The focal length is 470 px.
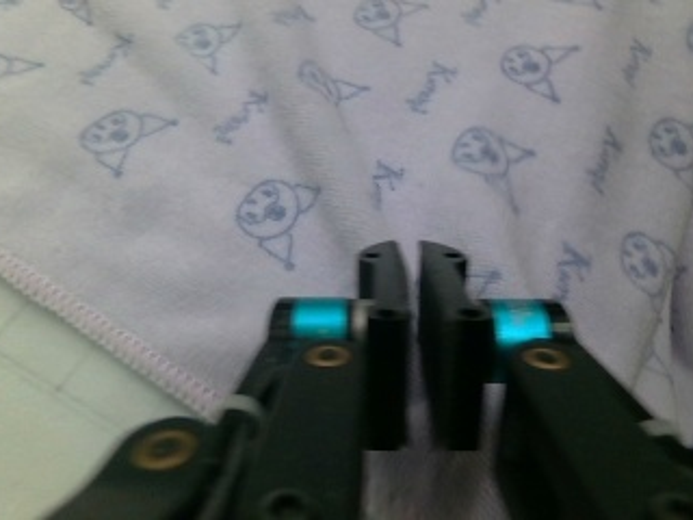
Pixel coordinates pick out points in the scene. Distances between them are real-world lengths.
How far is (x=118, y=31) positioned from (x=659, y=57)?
0.21m

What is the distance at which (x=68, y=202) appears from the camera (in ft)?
0.46

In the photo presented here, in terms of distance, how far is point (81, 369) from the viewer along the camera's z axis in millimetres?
116

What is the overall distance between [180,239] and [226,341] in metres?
0.04

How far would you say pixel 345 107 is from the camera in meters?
0.16

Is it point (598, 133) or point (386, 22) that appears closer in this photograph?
point (598, 133)

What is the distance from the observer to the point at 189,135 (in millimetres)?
154

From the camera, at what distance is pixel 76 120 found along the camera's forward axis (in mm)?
158

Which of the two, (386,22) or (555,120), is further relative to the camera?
(386,22)

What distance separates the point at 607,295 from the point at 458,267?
5.3 centimetres

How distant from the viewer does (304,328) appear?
8.2cm

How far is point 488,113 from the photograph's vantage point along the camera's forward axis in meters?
0.15

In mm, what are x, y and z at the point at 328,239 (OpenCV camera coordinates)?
(-4, -5, 118)

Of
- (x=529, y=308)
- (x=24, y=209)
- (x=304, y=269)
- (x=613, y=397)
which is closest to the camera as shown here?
(x=613, y=397)

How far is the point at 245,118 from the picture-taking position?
15.6cm

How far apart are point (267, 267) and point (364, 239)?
0.98 inches

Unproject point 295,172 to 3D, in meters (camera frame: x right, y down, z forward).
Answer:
(-0.014, -0.025, 0.134)

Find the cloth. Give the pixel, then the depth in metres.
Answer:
(228,131), 0.154 metres
